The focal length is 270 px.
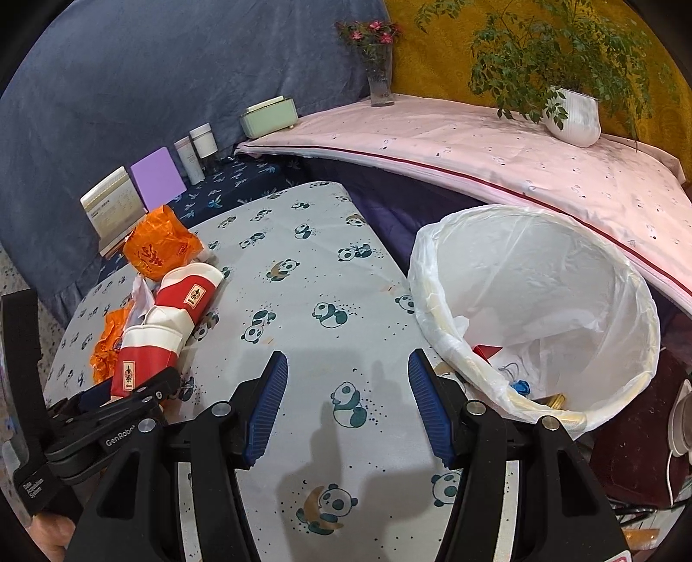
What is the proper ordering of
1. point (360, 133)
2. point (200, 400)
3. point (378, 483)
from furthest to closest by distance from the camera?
point (360, 133) > point (200, 400) > point (378, 483)

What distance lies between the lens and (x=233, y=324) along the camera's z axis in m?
0.235

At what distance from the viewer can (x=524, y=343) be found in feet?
1.151

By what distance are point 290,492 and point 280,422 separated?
4.9cm

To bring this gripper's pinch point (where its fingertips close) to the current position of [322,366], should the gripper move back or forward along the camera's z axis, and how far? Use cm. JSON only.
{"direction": "forward", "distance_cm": 5.7}

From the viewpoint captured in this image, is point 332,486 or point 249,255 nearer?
point 332,486

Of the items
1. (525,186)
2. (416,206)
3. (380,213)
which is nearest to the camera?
(525,186)

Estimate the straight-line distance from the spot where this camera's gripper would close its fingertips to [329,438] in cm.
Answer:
5.9

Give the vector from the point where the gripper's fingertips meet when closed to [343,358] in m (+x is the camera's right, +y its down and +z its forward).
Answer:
(-0.005, 0.012, 0.058)

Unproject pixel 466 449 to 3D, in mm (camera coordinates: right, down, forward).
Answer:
(34, 45, 62)

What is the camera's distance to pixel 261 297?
0.251m

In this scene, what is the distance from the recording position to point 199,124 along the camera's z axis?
2.406ft

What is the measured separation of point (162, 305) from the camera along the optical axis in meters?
0.229

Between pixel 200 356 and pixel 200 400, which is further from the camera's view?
pixel 200 356

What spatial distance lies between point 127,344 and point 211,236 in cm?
23.9

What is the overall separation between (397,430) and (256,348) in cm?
12.9

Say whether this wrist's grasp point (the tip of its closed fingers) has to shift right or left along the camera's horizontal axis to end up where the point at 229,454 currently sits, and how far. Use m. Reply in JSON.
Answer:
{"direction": "left", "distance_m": 0.035}

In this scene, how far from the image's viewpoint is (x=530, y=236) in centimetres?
26.4

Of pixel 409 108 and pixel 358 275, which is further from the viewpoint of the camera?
pixel 409 108

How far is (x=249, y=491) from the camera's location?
0.128 m

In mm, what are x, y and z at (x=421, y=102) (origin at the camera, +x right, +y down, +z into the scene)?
(292, -757, 852)

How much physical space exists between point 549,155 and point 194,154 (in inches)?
41.41

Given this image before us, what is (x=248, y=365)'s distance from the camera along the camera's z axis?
19.9 centimetres

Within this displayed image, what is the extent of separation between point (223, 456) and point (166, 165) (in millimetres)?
1038

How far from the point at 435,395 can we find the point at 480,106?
3.407 ft

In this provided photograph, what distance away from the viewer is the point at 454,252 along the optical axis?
263 mm

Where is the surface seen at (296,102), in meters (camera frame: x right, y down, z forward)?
(-0.210, -0.774, 0.888)
